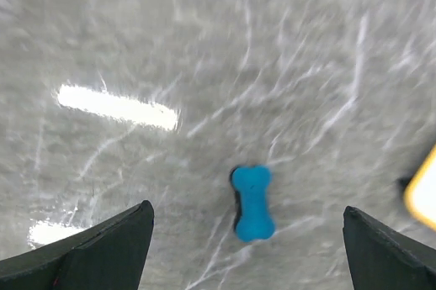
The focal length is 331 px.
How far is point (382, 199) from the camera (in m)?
0.377
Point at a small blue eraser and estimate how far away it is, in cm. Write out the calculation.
Pixel: (251, 203)
Endpoints: (249, 165), (255, 240)
Size in pixels = √((255 − 249)² + (240 − 165)²) = 75 px
Physical size ≈ 7.2 cm
Depth = focal length × physical size ÷ size in pixels = 331 × 7.2 ÷ 75 = 31.8 cm
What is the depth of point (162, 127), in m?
0.305
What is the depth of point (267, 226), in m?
0.319
